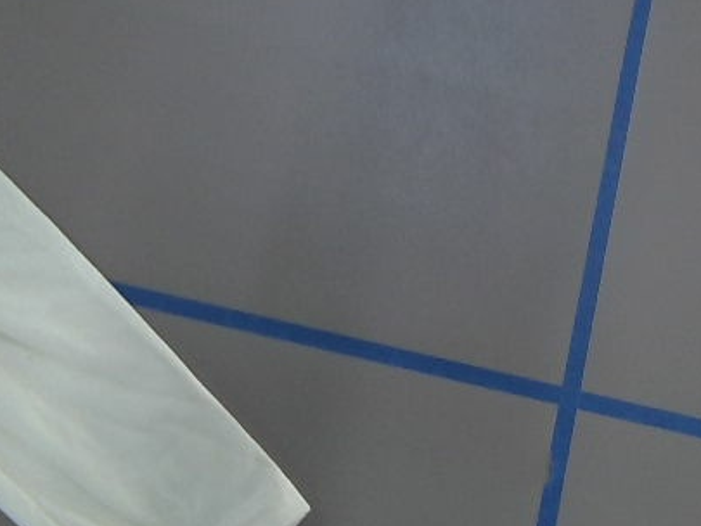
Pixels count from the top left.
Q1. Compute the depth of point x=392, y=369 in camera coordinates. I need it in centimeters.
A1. 41.8

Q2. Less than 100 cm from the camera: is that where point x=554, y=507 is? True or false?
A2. True.

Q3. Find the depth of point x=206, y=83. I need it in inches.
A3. 17.8

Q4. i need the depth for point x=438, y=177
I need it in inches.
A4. 17.4

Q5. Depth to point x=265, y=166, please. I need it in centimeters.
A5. 44.3

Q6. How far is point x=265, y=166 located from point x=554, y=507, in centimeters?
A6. 23.7

